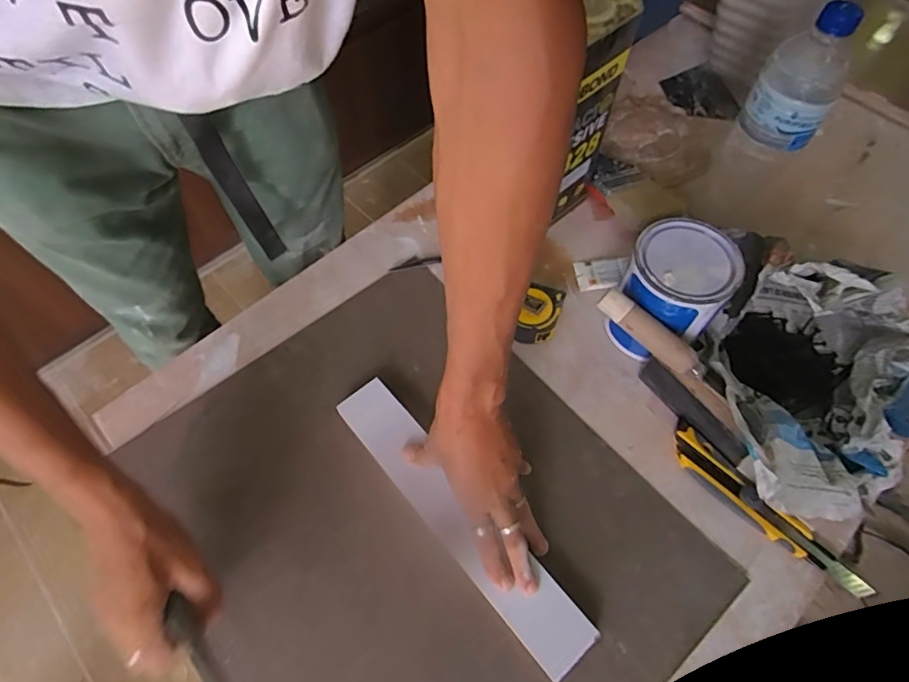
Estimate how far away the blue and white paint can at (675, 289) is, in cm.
54.4
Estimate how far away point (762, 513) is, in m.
0.48
